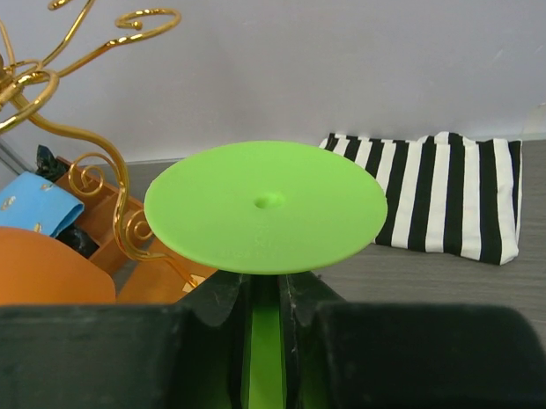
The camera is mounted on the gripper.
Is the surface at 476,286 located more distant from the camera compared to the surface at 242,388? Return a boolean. True
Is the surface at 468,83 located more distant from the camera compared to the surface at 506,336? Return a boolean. True
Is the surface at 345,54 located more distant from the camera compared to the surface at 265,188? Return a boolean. True
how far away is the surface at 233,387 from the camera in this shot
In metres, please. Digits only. 0.069
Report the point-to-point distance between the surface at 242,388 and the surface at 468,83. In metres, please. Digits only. 0.522
